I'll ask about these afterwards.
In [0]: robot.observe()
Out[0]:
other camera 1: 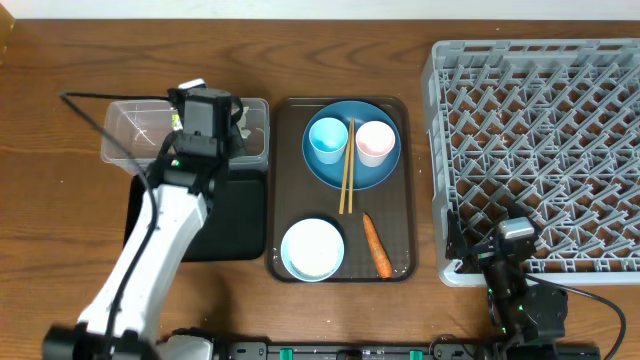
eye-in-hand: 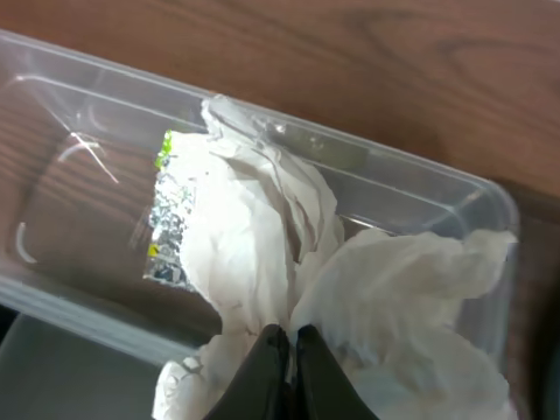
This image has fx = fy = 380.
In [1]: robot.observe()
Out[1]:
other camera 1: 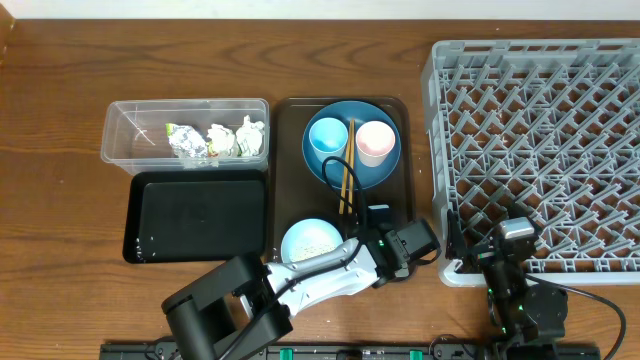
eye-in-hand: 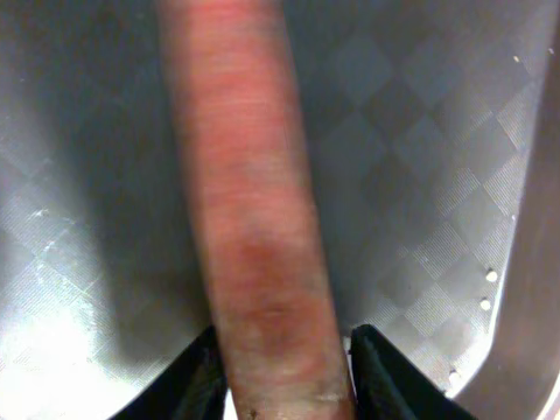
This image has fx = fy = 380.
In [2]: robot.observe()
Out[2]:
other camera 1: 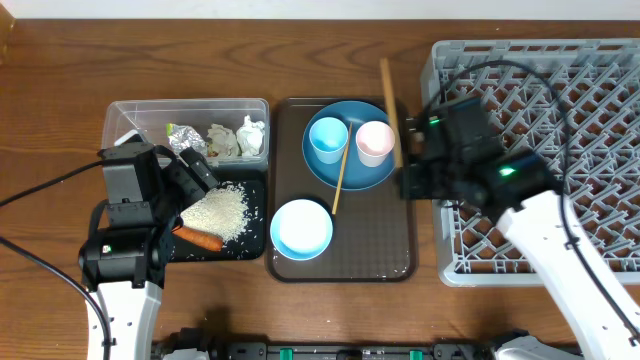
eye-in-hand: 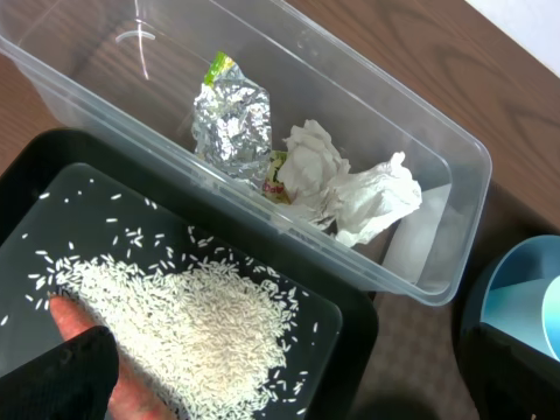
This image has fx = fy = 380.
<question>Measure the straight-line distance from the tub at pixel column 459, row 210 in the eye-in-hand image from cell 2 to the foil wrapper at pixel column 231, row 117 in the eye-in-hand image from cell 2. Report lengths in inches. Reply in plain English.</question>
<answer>Around 7in, point to point.</answer>
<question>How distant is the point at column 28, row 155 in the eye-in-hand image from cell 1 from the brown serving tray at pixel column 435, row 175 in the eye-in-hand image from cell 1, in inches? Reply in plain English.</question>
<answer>roughly 4in</answer>
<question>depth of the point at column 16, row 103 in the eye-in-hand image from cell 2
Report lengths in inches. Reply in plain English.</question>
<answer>The point at column 16, row 103 in the eye-in-hand image from cell 2 sits about 11in away.</answer>
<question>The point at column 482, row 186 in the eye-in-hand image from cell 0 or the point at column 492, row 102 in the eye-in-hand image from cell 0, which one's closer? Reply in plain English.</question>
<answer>That would be the point at column 482, row 186 in the eye-in-hand image from cell 0.</answer>
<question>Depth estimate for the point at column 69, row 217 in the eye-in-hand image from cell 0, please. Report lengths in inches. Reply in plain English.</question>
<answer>It's 11in away.</answer>
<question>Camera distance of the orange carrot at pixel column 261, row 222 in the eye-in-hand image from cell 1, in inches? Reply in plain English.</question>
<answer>About 3in.</answer>
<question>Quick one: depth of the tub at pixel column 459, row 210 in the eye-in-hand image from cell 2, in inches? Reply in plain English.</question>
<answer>Roughly 11in from the viewpoint.</answer>
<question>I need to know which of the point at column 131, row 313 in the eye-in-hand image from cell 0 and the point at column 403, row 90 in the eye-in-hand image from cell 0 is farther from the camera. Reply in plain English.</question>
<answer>The point at column 403, row 90 in the eye-in-hand image from cell 0 is the more distant one.</answer>
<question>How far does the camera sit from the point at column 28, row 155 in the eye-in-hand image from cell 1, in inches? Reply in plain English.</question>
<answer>Its depth is about 3in.</answer>
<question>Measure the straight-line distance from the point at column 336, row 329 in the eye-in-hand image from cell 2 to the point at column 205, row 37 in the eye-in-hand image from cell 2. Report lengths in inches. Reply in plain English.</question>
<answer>10in or so.</answer>
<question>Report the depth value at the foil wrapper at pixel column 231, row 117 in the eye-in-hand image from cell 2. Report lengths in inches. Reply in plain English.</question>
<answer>Looks like 11in.</answer>
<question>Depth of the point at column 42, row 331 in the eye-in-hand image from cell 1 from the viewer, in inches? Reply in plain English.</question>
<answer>Around 4in.</answer>
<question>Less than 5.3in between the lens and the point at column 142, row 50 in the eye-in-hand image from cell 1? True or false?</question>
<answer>True</answer>
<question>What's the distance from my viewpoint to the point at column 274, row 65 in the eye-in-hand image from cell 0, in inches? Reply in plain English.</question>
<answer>It's about 13in away.</answer>
